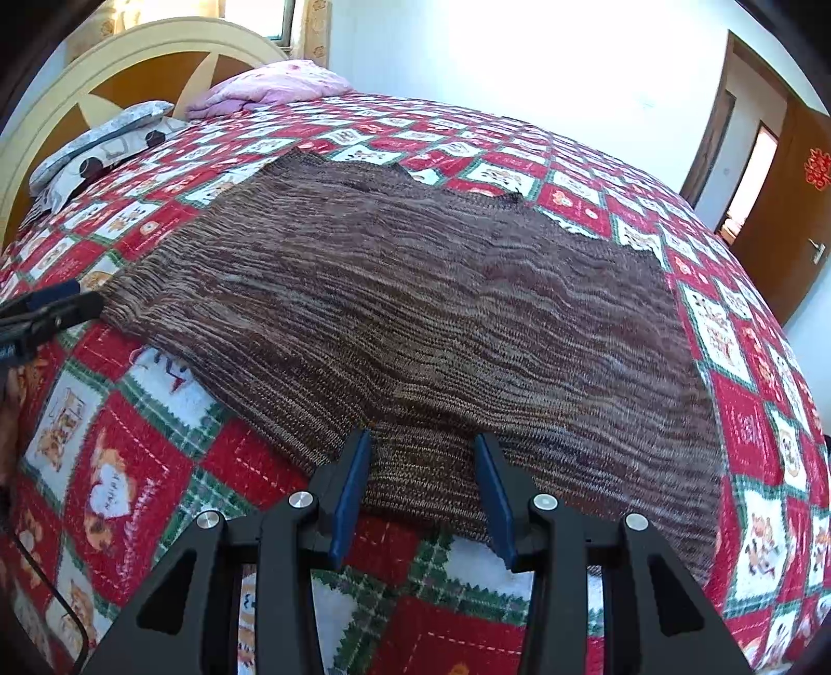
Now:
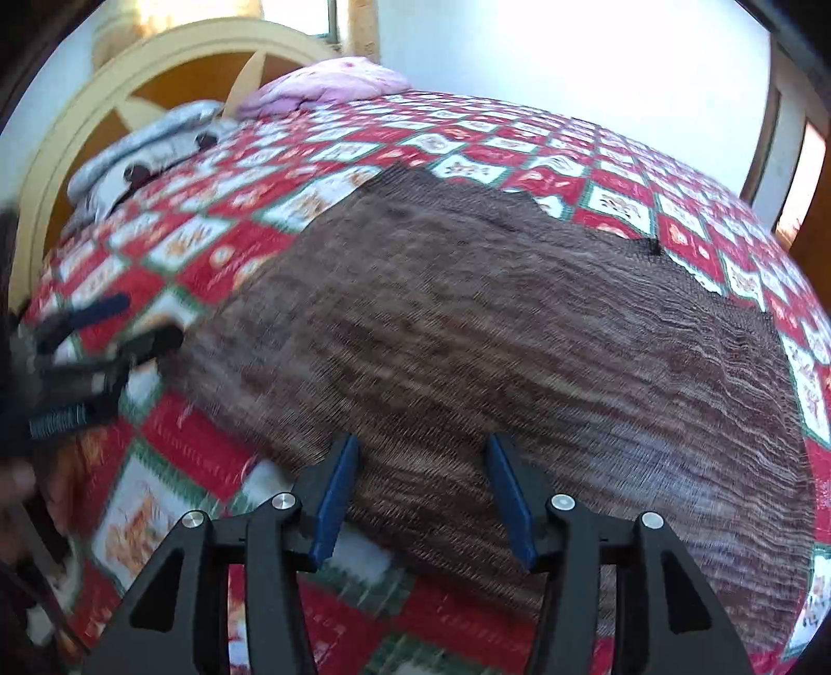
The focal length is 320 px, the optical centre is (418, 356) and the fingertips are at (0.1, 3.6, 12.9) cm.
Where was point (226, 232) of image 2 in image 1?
[156, 211]
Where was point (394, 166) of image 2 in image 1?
[292, 152]
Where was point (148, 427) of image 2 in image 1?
[77, 348]
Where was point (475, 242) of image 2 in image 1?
[332, 199]
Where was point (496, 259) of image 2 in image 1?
[345, 209]
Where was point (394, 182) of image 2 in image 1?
[288, 163]
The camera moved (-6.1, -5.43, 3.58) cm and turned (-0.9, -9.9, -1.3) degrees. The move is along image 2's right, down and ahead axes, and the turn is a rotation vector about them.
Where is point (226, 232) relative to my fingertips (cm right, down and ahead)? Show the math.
Same point in image 1: (156, 211)
Lens distortion: too large to triangulate
Depth by eye ~ 23.7 cm
Right of the camera ~ -17.5 cm
Down from the camera ~ -11.3 cm
From the fingertips = (right, down, depth) - fingertips = (-17.5, -11.3, 23.7) - (0.1, 3.6, 12.9) = (-17.6, -14.9, 10.8) cm
If I closed now, would that point be between the fingertips? no
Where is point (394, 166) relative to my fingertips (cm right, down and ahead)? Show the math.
Same point in image 1: (292, 152)
Lens distortion: too large to triangulate
Depth by eye ~ 25.2 cm
Right of the camera ~ -2.1 cm
Down from the camera ~ -17.2 cm
From the fingertips = (right, down, depth) - fingertips = (-2.1, -17.2, 25.2) - (0.1, 3.6, 12.9) = (-2.2, -20.8, 12.3) cm
If I closed now, would that point be between the fingertips? no
